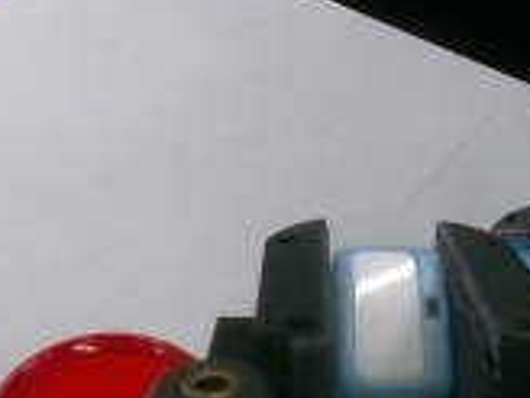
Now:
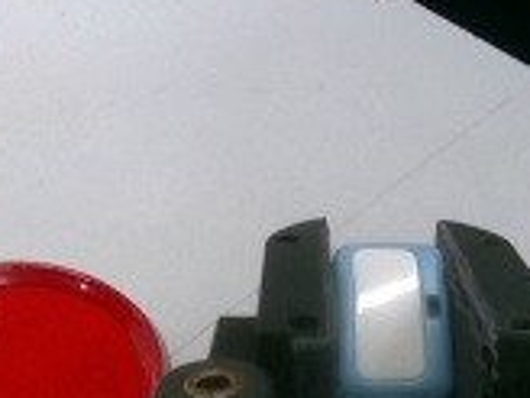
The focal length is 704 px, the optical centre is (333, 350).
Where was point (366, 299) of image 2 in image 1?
moved
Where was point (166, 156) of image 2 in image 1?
[198, 216]
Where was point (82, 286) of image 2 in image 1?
[157, 350]
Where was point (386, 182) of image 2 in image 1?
[392, 211]
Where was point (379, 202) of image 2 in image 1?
[389, 230]
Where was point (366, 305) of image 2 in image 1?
moved
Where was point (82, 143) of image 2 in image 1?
[125, 215]
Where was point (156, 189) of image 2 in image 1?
[195, 247]
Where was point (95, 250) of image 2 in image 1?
[153, 311]
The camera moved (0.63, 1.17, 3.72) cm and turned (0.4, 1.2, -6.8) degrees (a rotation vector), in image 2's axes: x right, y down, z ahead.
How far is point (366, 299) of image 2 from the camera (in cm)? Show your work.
Same point in image 1: it moved, so can't triangulate
Depth by eye ~ 10.0 cm
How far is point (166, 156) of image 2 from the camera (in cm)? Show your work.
Same point in image 1: (198, 216)
Lens distortion: small
Without the rotation = (198, 216) rotated by (-0.4, -1.2, 6.8) degrees = (199, 205)
Shift in y = 205 - 156 = 49 px
Pixels from centre = 205 - 350 = -145 px
Depth = (focal length * move down - pixels from centre * move ahead) / shift = (704 * 1.17 - (-145) * 3.72) / 49 = (823.68 - (-539.4)) / 49 = 1363.08 / 49 = 27.8 cm
